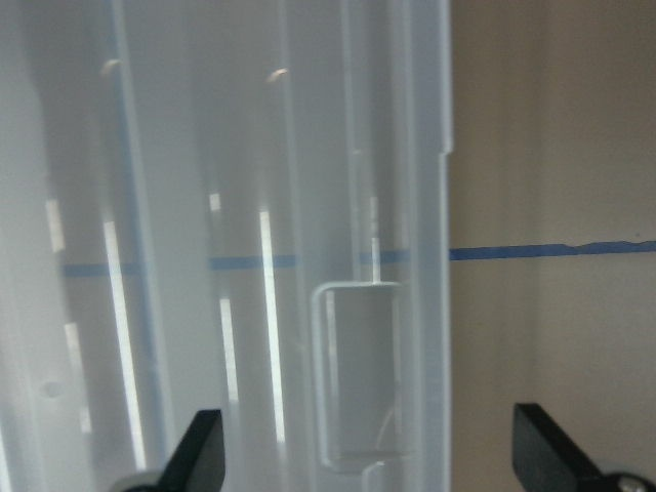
Between point x=217, y=36 and point x=435, y=454, the one that comes first in depth is point x=217, y=36.
The camera is separated from point x=170, y=371 by 393 millimetres.
The camera sees point x=14, y=127 at a depth of 353 millimetres.
The range from the camera to point x=155, y=105 is 358 millimetres.
Point x=217, y=83 appears at a camera distance of 358 millimetres.
A string stretched from point x=155, y=105 to point x=602, y=410 would measure 451 millimetres.
The camera sees point x=602, y=410 at a depth of 418 millimetres.
